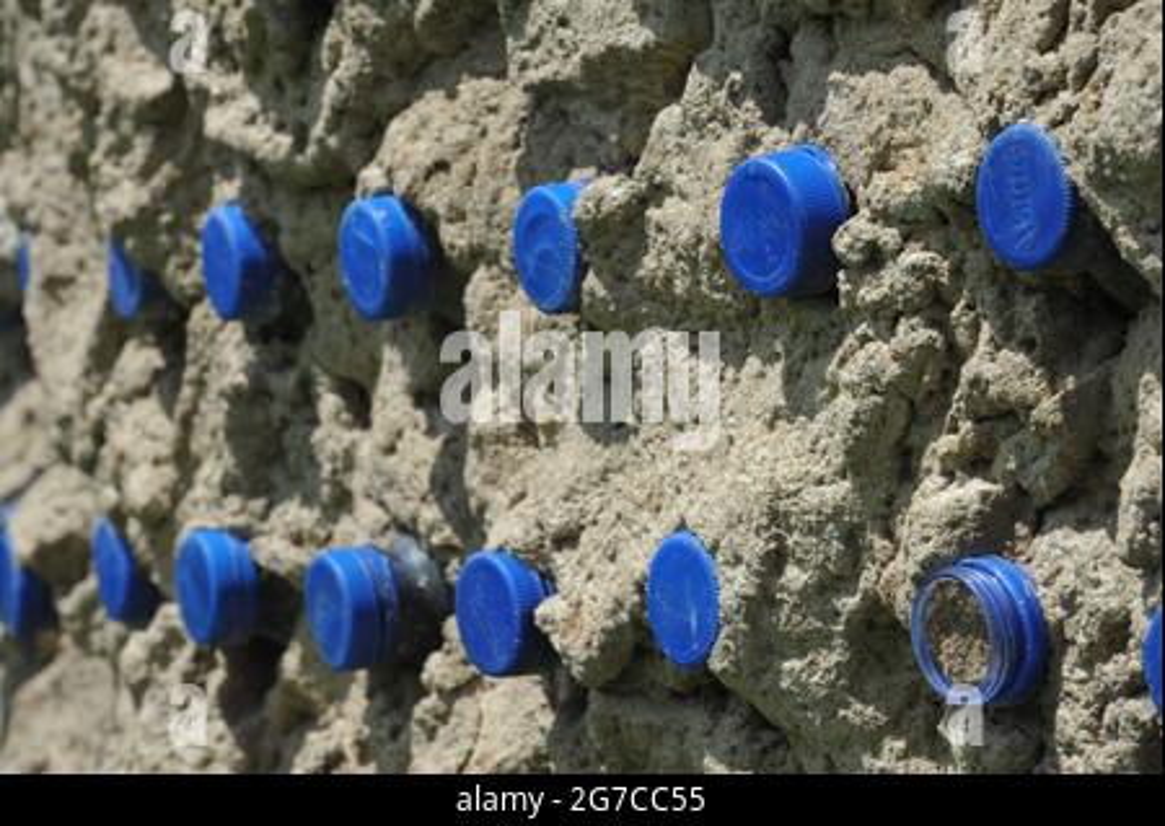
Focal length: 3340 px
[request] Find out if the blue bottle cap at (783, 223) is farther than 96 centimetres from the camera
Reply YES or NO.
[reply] NO
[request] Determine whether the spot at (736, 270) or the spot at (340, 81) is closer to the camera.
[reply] The spot at (736, 270)
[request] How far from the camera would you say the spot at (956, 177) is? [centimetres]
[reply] 62.3 centimetres
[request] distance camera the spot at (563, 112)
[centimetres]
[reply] 74.6 centimetres
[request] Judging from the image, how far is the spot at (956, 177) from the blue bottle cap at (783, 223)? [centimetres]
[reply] 4.5 centimetres
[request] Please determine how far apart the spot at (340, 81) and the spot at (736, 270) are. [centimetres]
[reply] 16.7 centimetres
